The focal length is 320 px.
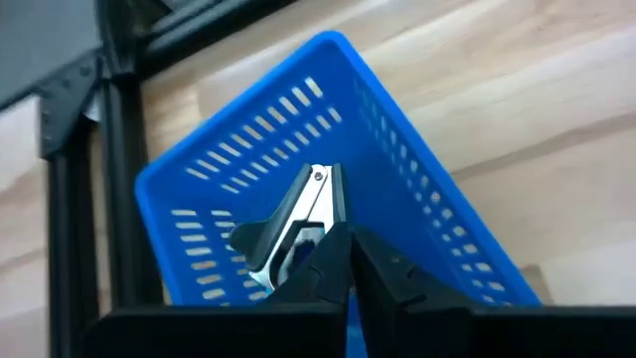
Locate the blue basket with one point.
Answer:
[417,200]

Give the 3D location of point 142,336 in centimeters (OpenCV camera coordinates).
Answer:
(-2.0, 1.7, 3.6)

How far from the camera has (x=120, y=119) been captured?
0.20 m

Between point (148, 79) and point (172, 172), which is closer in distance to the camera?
point (172, 172)

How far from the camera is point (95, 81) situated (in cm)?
20.8

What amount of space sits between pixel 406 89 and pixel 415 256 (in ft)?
0.27

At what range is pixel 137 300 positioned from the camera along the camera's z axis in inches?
6.95

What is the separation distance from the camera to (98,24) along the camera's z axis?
0.20 m

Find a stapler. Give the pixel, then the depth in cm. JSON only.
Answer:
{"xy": [290, 228], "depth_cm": 12.3}

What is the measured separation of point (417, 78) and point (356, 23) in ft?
0.16

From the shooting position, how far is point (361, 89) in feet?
0.41

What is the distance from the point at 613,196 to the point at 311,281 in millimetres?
132

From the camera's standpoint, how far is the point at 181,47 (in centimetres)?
20.8

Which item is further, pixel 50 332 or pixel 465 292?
pixel 50 332

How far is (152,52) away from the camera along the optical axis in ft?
0.68

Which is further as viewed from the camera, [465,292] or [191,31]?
[191,31]

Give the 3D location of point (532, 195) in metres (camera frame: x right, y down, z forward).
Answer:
(0.089, 0.006, 0.135)

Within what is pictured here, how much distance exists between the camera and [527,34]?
0.15 meters

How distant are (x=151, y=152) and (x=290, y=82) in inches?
5.41
